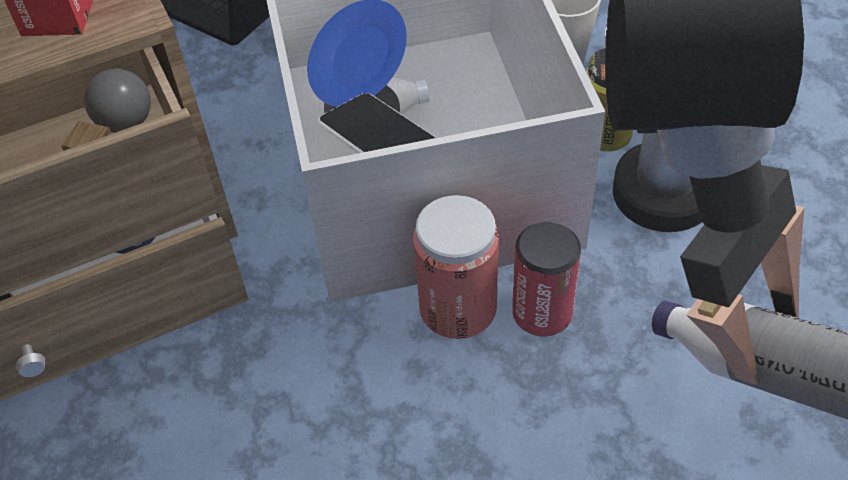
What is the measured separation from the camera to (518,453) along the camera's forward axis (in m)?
1.00

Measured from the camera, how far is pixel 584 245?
3.758ft

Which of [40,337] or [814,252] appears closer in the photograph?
[40,337]

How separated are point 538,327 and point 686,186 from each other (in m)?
0.24

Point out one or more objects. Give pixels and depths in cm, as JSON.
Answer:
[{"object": "jar", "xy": [456, 266], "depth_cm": 97.9}, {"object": "phone", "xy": [371, 125], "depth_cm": 113.9}]

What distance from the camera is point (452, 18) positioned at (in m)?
1.35

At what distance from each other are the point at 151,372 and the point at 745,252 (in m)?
0.66

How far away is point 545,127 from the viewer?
38.44 inches

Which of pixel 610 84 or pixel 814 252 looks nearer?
pixel 610 84

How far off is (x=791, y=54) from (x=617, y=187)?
60.4 centimetres

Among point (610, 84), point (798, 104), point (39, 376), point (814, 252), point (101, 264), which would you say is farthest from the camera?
point (798, 104)

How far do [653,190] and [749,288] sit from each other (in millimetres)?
152

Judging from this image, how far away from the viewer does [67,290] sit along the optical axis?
0.97m

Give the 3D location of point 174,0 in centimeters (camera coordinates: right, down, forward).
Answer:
(-36.0, -34.5, 144.4)

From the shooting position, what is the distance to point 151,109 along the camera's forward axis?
3.552 feet

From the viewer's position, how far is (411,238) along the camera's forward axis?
106.3 cm

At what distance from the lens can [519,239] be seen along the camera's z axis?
1.01 metres

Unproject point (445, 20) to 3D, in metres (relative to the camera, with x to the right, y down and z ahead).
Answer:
(0.029, -0.296, 1.353)
